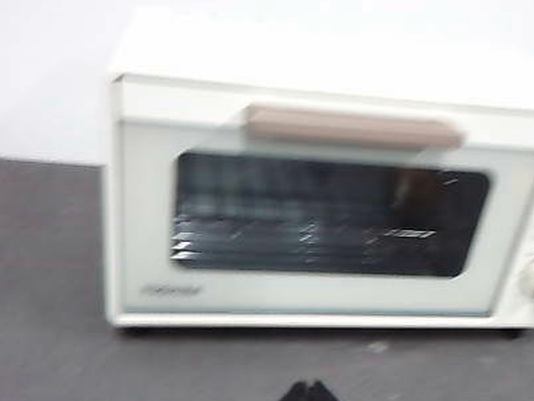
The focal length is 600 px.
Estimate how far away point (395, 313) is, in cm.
47.6
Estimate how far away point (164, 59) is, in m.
0.368
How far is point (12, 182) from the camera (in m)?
0.672
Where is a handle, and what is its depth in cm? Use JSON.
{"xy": [269, 122], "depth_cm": 35.4}
